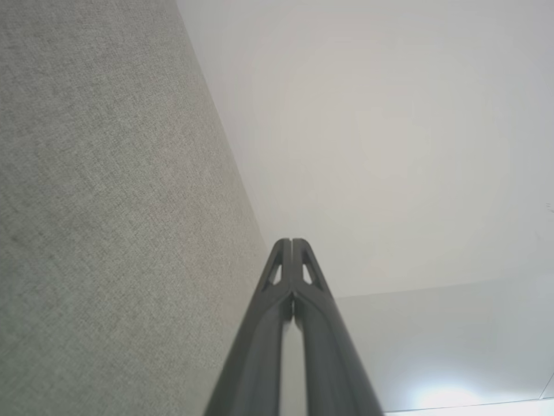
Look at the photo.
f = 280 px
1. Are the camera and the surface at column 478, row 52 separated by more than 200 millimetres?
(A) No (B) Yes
(B)
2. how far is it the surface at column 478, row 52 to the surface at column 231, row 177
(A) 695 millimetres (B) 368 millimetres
(B)
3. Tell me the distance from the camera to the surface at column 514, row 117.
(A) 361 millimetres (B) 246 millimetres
(A)
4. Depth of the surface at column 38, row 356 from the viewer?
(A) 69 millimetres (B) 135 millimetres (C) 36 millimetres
(B)
